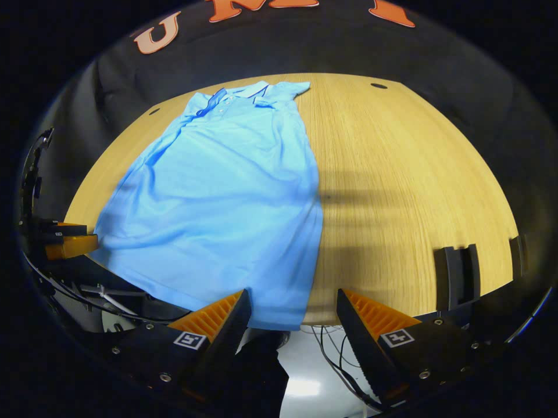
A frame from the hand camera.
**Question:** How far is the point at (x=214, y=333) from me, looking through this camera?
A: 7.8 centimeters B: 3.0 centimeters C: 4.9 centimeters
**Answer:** A

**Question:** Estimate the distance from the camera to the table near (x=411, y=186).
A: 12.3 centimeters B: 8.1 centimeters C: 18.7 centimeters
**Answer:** C

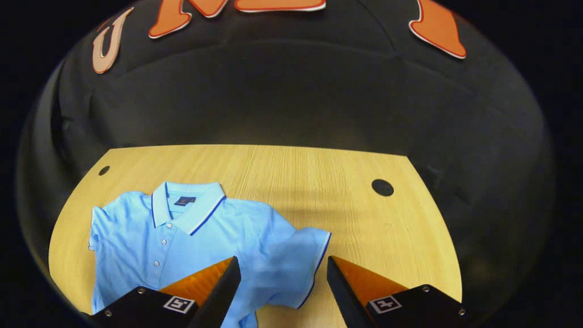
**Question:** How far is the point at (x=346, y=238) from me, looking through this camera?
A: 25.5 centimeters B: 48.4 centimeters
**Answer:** A

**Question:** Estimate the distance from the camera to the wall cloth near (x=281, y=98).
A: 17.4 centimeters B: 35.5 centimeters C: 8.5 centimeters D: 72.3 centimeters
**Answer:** B

